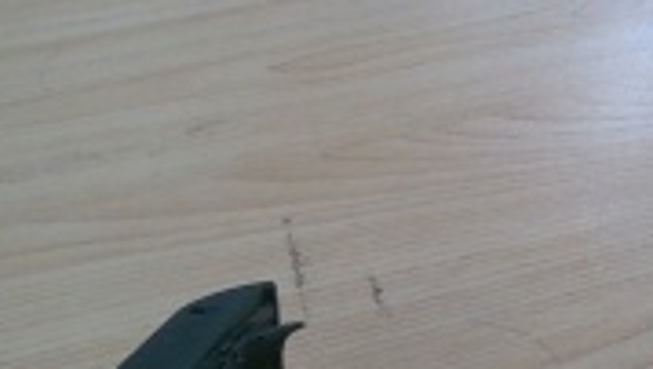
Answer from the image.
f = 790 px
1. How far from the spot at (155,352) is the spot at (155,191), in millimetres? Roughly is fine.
A string stretched from the spot at (155,191) to the spot at (155,352) would measure 197 mm.
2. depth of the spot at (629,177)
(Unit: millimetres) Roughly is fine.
The depth of the spot at (629,177) is 254 mm.
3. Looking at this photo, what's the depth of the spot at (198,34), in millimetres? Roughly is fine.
The spot at (198,34) appears at a camera distance of 341 mm.
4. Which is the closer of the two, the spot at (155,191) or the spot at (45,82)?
Comparing the spot at (155,191) with the spot at (45,82), the nearer to the camera is the spot at (155,191).
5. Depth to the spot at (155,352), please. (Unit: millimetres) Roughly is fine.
The spot at (155,352) appears at a camera distance of 83 mm.
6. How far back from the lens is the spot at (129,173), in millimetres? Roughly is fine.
From where the picture was taken, the spot at (129,173) is about 285 mm away.
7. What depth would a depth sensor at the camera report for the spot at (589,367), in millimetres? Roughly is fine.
In camera coordinates, the spot at (589,367) has a depth of 203 mm.
